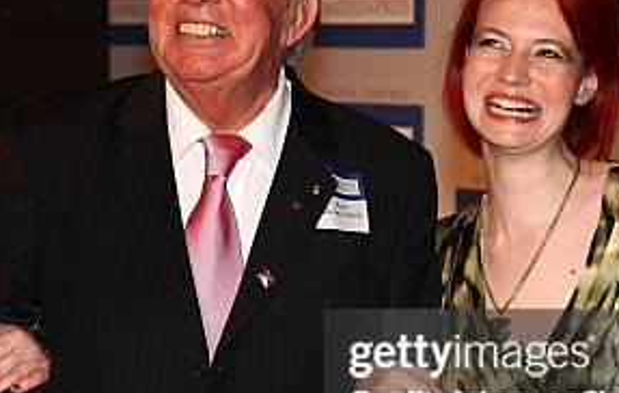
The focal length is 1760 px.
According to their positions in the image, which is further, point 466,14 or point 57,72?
point 57,72

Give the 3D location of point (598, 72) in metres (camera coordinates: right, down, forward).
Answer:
(0.52, -0.22, 3.21)

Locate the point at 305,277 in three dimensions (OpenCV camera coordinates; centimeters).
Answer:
(-1, 14, 309)

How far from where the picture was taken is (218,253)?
10.1 feet

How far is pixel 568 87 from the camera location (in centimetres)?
315

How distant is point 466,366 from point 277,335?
0.38 m

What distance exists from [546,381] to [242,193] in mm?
635

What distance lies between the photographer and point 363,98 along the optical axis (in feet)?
20.1

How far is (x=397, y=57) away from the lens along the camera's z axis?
19.6ft

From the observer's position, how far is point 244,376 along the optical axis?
9.95 ft

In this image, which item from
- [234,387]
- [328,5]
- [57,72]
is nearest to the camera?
[234,387]

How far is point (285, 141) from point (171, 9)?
0.32m

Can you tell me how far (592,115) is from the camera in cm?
326

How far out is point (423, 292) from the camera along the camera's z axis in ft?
10.7

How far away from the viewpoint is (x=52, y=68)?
8449 millimetres

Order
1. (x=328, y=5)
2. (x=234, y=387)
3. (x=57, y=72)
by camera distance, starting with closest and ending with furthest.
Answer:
1. (x=234, y=387)
2. (x=328, y=5)
3. (x=57, y=72)

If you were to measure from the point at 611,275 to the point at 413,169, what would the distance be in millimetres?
415

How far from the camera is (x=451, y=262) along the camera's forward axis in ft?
10.9

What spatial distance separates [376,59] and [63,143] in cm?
297

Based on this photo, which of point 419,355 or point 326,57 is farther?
point 326,57

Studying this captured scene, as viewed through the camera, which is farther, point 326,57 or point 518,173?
point 326,57

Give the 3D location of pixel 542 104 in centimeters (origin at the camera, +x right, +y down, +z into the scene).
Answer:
(41, -16, 314)

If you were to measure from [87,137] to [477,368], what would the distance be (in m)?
0.83
